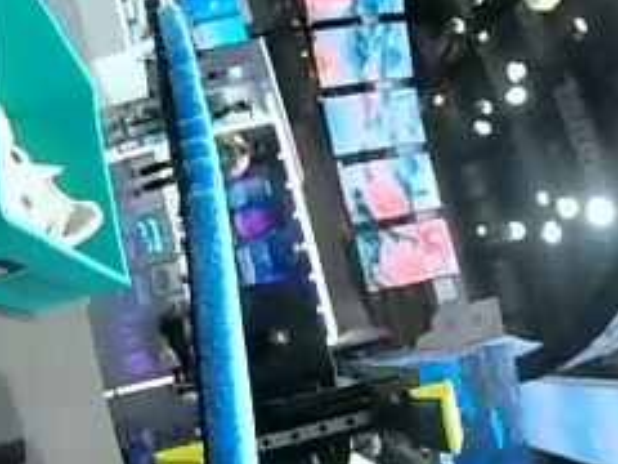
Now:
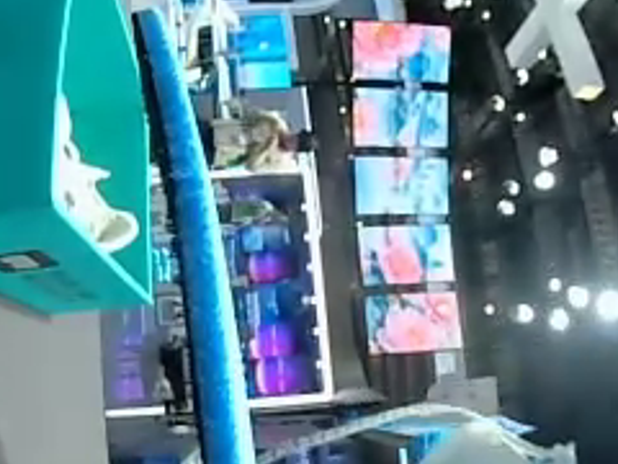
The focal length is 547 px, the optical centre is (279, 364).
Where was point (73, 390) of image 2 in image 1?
[68, 382]
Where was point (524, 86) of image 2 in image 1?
[481, 5]
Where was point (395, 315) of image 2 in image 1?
[388, 250]
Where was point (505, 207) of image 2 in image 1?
[482, 127]
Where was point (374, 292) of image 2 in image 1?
[364, 230]
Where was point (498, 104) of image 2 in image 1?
[458, 26]
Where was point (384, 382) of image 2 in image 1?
[388, 318]
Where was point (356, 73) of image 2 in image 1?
[311, 16]
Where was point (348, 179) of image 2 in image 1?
[320, 121]
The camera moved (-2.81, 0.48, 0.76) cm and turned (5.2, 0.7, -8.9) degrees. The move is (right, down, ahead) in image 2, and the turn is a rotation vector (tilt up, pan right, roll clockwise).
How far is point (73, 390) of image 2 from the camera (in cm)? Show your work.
In image 1: (68, 382)
Lens distortion: too large to triangulate
Estimated depth ≈ 73.5 cm
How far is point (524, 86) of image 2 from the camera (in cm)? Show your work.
In image 1: (481, 5)
Lens distortion: too large to triangulate
Estimated depth ≈ 487.6 cm
